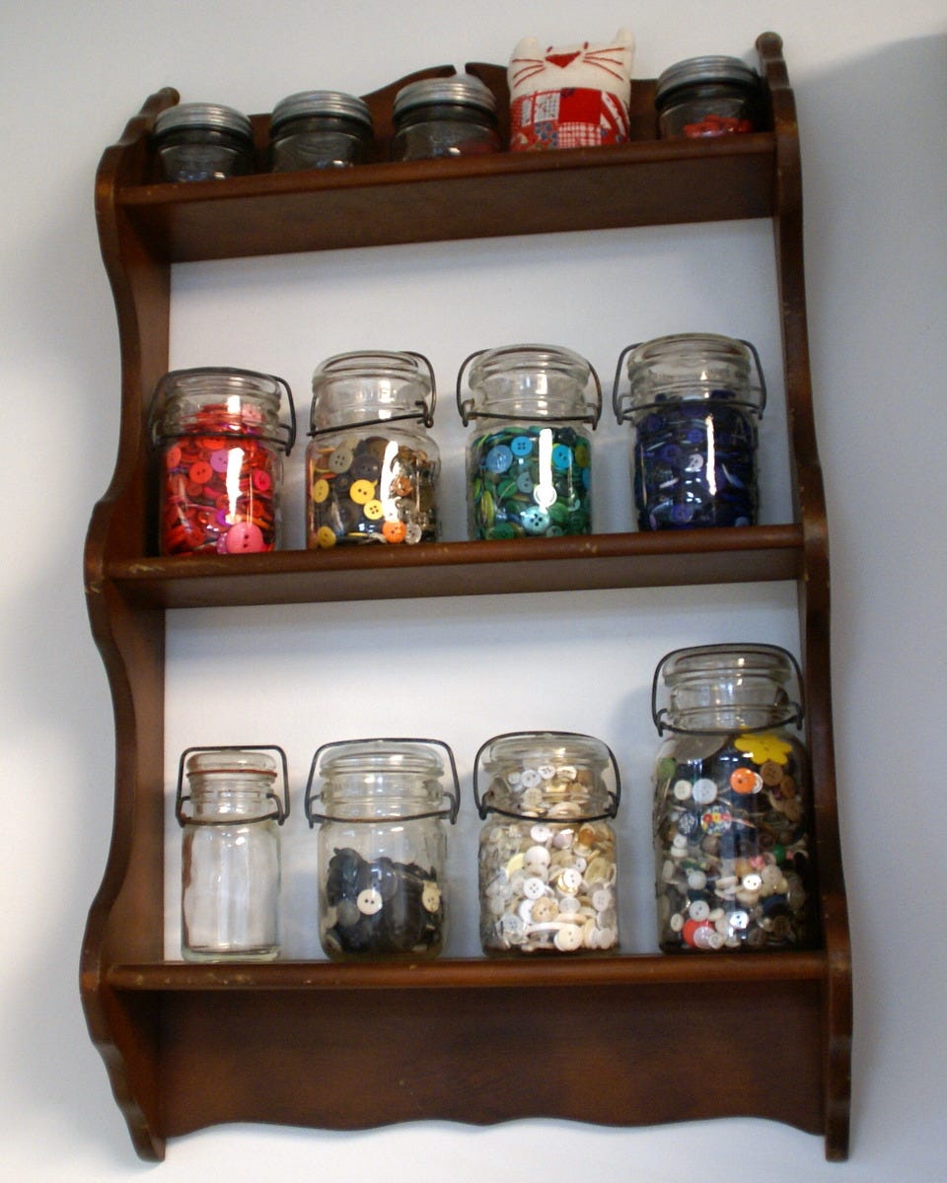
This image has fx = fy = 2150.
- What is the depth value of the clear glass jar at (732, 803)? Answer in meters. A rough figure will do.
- approximately 1.27 m
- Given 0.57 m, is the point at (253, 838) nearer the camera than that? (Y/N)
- N
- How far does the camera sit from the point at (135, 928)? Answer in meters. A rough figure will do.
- approximately 1.34 m
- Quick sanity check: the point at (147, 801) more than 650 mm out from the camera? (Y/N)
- Y
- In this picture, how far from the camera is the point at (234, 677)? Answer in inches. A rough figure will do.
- approximately 56 in
